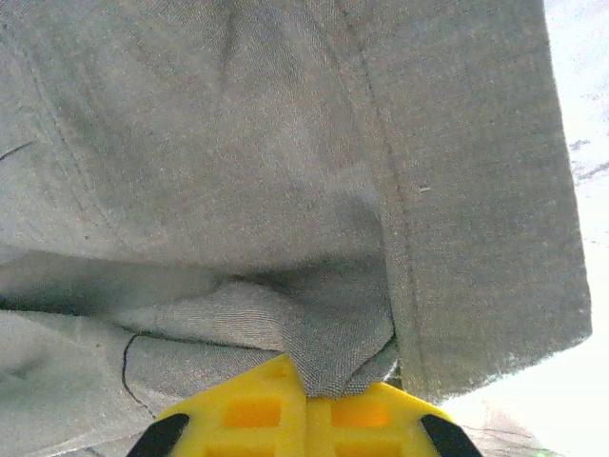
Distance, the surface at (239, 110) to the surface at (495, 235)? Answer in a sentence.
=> The distance of the surface at (239, 110) from the surface at (495, 235) is about 2.9 in.
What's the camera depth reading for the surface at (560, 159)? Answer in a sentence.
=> Looking through the camera, the surface at (560, 159) is about 3.0 in away.
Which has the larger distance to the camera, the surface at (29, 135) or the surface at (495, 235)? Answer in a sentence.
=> When the surface at (29, 135) and the surface at (495, 235) are compared by camera distance, the farther is the surface at (29, 135).
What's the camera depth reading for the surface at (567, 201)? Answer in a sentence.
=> The z-distance from the camera to the surface at (567, 201) is 3.1 in.
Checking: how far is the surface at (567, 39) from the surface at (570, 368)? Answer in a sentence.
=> The surface at (570, 368) lies at a distance from the surface at (567, 39) of about 6.3 in.
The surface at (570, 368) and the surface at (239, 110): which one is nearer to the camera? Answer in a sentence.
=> Measured from the camera, the closer of the surface at (570, 368) and the surface at (239, 110) is the surface at (239, 110).
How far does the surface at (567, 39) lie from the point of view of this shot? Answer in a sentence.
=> The distance from the camera to the surface at (567, 39) is 3.4 in.
